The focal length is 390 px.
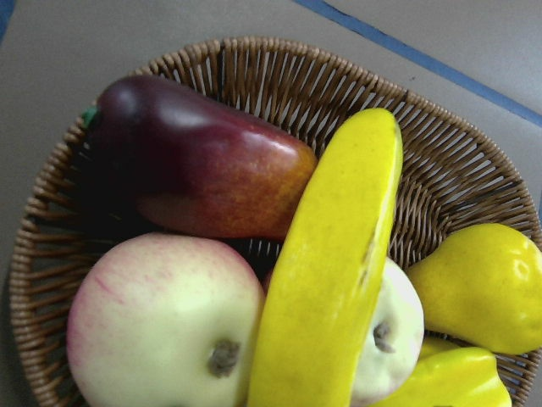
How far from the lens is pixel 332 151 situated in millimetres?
162

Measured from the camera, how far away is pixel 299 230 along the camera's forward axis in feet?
0.47

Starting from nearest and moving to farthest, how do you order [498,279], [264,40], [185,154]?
[185,154] → [264,40] → [498,279]

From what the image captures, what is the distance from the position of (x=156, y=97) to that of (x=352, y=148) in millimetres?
80

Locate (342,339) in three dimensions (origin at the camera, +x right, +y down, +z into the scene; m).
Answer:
(0.023, 0.046, 0.130)

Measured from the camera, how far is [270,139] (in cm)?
16.8

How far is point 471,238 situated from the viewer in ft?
0.77

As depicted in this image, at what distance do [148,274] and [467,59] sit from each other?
11.24 inches

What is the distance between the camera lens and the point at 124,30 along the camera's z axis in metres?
0.21

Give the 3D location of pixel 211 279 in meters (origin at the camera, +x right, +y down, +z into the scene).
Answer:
(-0.022, 0.028, 0.145)

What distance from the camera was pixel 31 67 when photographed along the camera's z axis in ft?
0.63

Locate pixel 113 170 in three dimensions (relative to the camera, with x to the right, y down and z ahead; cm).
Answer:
(-6.4, -1.3, 15.6)

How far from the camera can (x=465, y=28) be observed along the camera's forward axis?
30.0cm

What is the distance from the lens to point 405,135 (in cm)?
24.3

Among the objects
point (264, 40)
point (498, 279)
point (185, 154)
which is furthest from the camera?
point (498, 279)

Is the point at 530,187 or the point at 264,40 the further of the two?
the point at 530,187

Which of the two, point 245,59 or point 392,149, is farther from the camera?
point 245,59

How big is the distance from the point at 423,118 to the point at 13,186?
224 millimetres

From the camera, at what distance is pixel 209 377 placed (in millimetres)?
139

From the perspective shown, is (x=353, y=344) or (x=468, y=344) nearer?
(x=353, y=344)

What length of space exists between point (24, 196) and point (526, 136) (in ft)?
1.18

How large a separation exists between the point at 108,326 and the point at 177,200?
0.05m

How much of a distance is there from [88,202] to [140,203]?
0.03m
